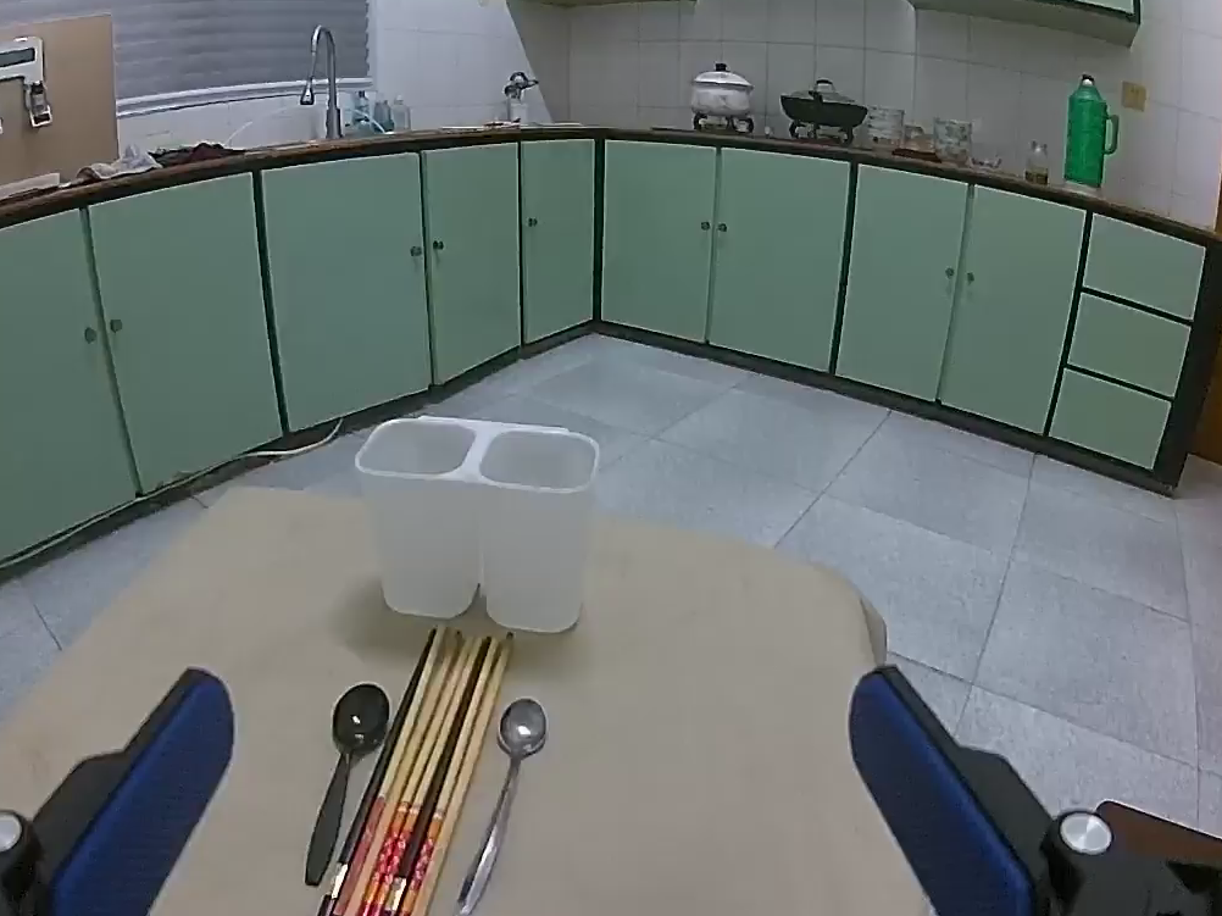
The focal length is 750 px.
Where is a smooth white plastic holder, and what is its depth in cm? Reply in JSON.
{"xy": [468, 504], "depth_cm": 46.0}
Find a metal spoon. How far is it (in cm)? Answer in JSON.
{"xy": [523, 725], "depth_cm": 42.4}
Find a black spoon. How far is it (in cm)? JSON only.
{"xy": [360, 714], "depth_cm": 42.1}
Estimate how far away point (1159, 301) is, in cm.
149.3
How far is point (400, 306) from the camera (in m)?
2.012
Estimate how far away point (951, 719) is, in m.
1.048
